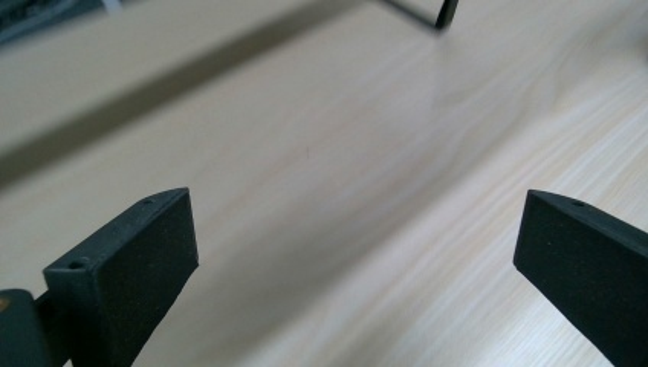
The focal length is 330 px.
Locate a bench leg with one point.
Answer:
(443, 14)

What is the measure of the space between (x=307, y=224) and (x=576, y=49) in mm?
299

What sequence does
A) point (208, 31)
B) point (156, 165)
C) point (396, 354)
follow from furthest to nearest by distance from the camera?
point (208, 31)
point (156, 165)
point (396, 354)

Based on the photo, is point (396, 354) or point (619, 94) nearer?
point (396, 354)

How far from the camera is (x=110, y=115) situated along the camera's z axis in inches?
10.59

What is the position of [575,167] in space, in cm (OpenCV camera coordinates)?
(17.8, -1.2, 23.3)

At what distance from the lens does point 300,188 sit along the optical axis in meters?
0.221

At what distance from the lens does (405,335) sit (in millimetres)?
173

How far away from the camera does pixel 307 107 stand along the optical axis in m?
0.265

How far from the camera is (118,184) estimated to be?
0.228m

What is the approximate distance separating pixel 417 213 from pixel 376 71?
0.463ft

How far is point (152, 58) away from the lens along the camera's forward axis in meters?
0.309

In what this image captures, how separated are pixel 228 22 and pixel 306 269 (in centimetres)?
27.0

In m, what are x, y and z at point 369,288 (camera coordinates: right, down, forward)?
(0.025, 0.059, 0.187)

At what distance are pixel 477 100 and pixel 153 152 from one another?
0.257 meters

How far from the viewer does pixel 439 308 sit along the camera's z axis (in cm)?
18.1

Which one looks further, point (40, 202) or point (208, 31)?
point (208, 31)

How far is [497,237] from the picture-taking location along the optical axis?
0.672ft
